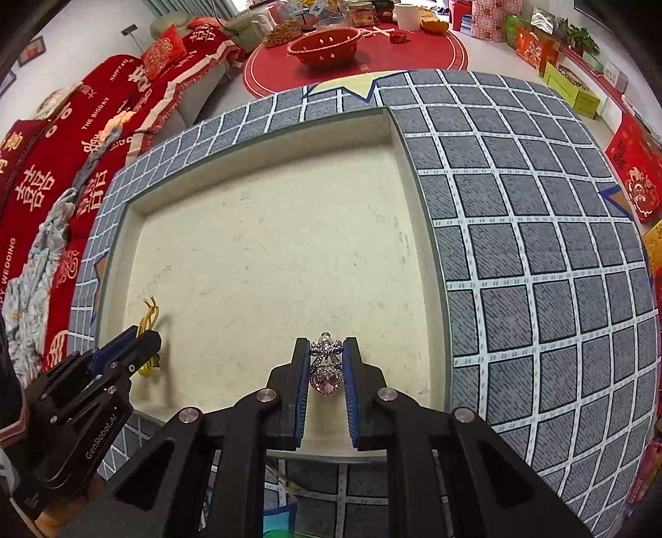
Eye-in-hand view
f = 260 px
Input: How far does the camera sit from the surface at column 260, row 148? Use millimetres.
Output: 180 millimetres.
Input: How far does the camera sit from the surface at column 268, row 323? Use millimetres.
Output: 156 millimetres.
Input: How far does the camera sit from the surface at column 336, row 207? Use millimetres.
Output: 168 millimetres.
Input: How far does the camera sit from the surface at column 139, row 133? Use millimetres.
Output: 750 millimetres.
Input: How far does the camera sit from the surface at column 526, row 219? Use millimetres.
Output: 129 millimetres.
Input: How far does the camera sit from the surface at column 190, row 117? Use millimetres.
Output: 1078 millimetres.
